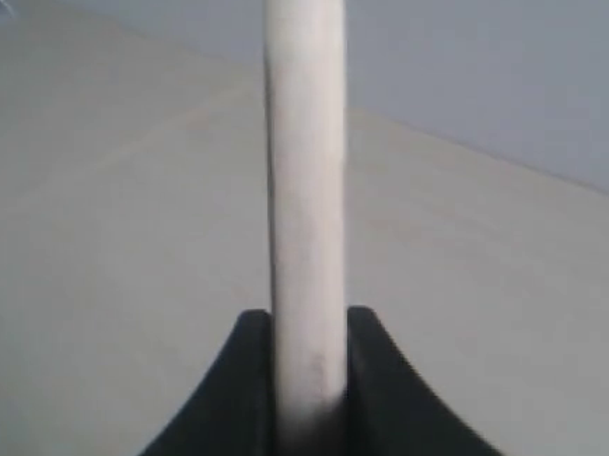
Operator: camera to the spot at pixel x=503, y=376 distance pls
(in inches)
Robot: It's about 17.3 inches away.
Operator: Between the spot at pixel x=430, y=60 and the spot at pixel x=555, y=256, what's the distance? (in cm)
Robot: Somewhere around 22.6 centimeters.
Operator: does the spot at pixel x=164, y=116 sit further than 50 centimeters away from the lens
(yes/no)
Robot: Yes.
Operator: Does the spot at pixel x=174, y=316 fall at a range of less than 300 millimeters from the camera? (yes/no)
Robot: No.
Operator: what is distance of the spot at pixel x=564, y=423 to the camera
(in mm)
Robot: Roughly 409 millimeters.
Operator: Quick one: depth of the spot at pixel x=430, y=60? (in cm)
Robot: Roughly 64.2 centimeters.
